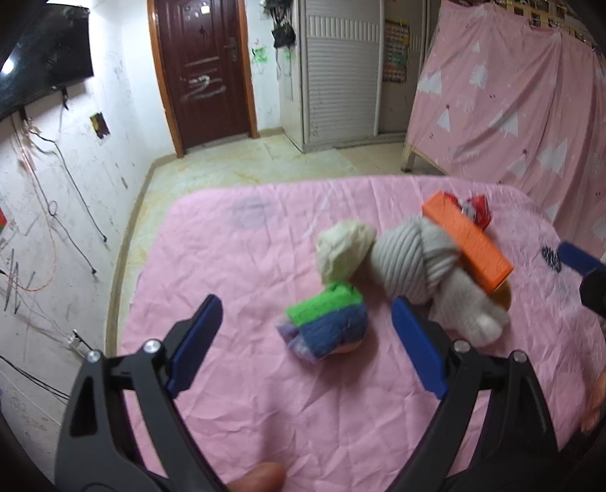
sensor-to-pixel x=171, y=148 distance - 2015 mm
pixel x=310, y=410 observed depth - 118 mm
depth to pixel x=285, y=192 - 271 mm
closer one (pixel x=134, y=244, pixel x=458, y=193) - Pixel x=458, y=193
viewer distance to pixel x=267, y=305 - 173 mm
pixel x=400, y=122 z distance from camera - 2120 mm
